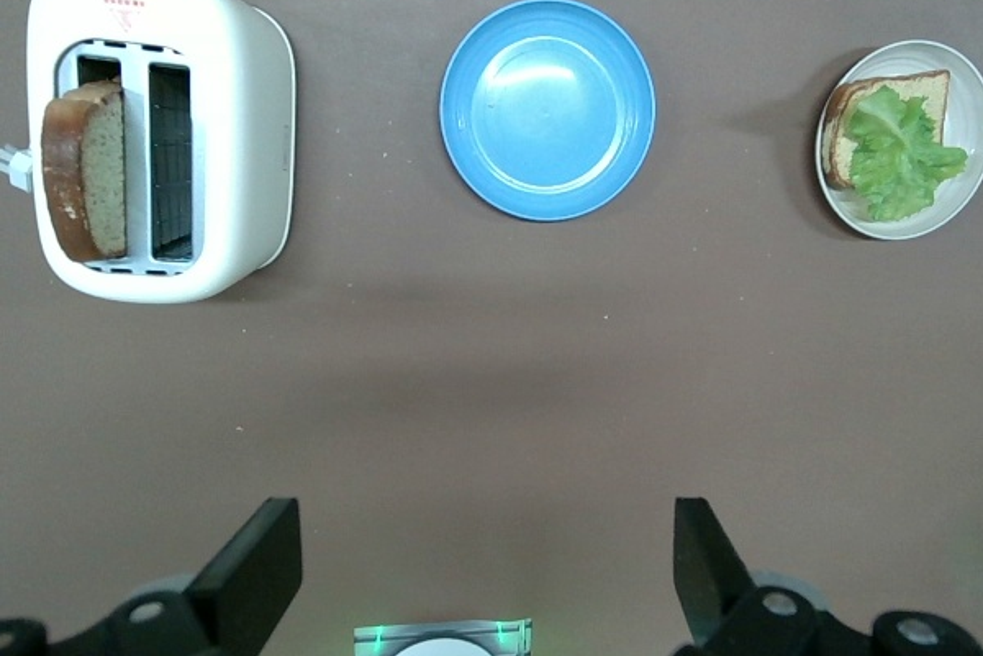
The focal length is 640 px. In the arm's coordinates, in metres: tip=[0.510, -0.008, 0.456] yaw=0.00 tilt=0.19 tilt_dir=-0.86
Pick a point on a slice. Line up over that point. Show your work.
Slice: pixel (82, 141)
Going straight down, the gripper lands at: (457, 225)
Offset right in the image ≈ -0.213 m
Offset up in the image ≈ 0.090 m
Image right, in the arm's axes = (cos(yaw), sin(yaw)) = (cos(0.00), sin(0.00)) = (1.000, 0.000)
Image up, in the arm's axes = (-sin(yaw), cos(yaw)) = (0.000, 1.000)
Move = offset right * image right + offset up * image up = -0.213 * (1.000, 0.000) + 0.090 * (0.000, 1.000) = (-0.213, 0.090) m
New position = tip + move = (0.510, -0.008) + (-0.213, 0.090) = (0.297, 0.082) m
Distance to move = sqrt((-0.213)^2 + 0.090^2) = 0.231 m
Lined up already (within 0.02 m)? 0.231 >= 0.02, so no
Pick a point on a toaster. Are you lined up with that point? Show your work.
Toaster: pixel (202, 66)
Going straight down, the gripper lands at: (457, 225)
Offset right in the image ≈ -0.162 m
Offset up in the image ≈ 0.135 m
Image right, in the arm's axes = (cos(yaw), sin(yaw)) = (cos(0.00), sin(0.00)) = (1.000, 0.000)
Image up, in the arm's axes = (-sin(yaw), cos(yaw)) = (0.000, 1.000)
Move = offset right * image right + offset up * image up = -0.162 * (1.000, 0.000) + 0.135 * (0.000, 1.000) = (-0.162, 0.135) m
New position = tip + move = (0.510, -0.008) + (-0.162, 0.135) = (0.348, 0.127) m
Distance to move = sqrt((-0.162)^2 + 0.135^2) = 0.211 m
Lined up (within 0.02 m)? 0.211 >= 0.02, so no
